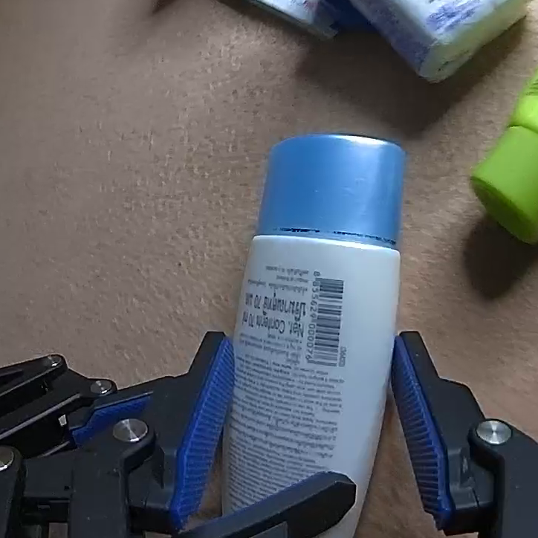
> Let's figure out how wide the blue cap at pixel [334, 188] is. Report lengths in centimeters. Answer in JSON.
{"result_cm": 3.7}
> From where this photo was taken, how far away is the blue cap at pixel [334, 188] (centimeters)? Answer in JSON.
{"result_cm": 11.4}
